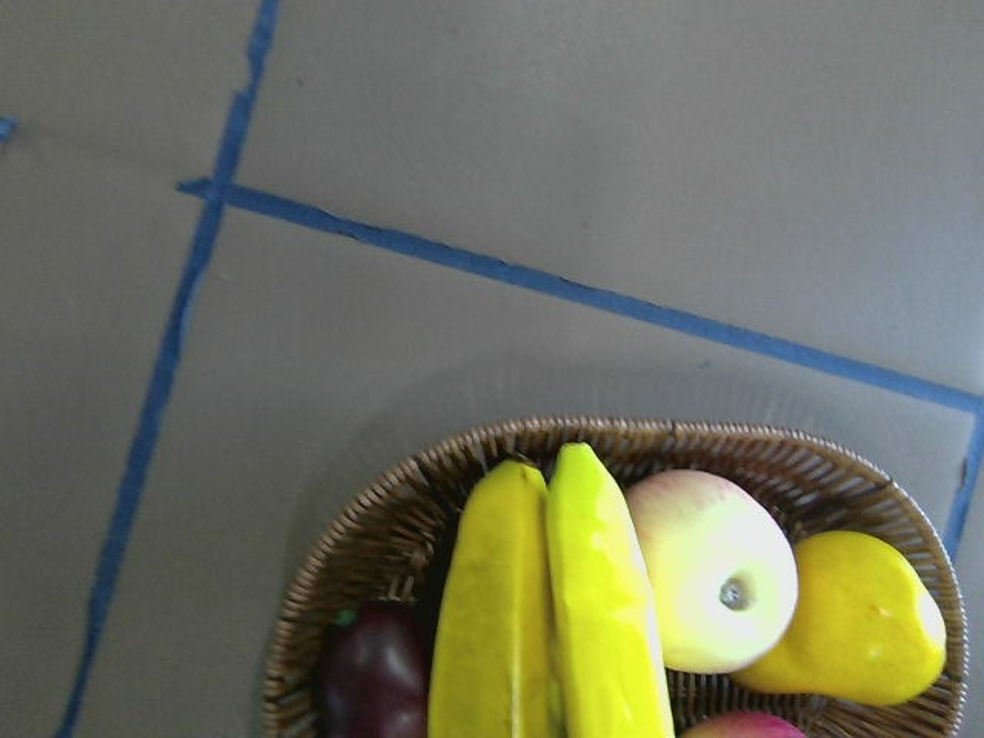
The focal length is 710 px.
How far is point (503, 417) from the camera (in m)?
0.338
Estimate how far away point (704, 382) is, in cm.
35.2
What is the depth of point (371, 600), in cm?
32.2
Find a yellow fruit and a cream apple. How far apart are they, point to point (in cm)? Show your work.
Yellow fruit: at (863, 641), depth ≈ 28.1 cm
Cream apple: at (715, 549), depth ≈ 27.4 cm
Gap across the image ≈ 7.2 cm
Depth gap = 28.1 - 27.4 = 0.7 cm
Straight-line distance = √(gap across the image² + depth gap²) = √(7.2² + 0.7²) = 7.2 cm
